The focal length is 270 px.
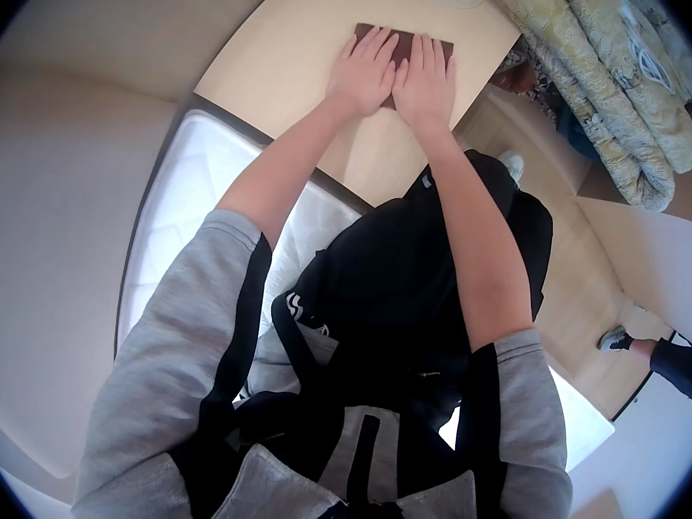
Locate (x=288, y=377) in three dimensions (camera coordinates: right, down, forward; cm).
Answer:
(-7.5, 15.5, 31.9)

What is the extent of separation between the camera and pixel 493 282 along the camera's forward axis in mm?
197

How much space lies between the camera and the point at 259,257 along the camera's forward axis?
19.2cm

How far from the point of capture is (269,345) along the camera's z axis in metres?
0.37

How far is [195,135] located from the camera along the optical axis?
1.236 feet

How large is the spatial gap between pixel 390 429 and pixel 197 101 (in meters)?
0.55

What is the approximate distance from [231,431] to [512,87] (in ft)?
2.94

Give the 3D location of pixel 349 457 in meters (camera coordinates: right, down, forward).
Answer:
(0.004, 0.163, 0.175)

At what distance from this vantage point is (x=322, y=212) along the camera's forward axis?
395mm

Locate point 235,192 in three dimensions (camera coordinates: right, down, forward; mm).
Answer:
(-86, -52, 190)

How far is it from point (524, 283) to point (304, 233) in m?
0.31

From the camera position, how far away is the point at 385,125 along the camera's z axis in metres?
0.34

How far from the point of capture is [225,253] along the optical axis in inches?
6.57

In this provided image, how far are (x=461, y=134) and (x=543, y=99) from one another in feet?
1.15

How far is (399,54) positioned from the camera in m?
0.30

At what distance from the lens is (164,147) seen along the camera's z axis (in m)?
0.37
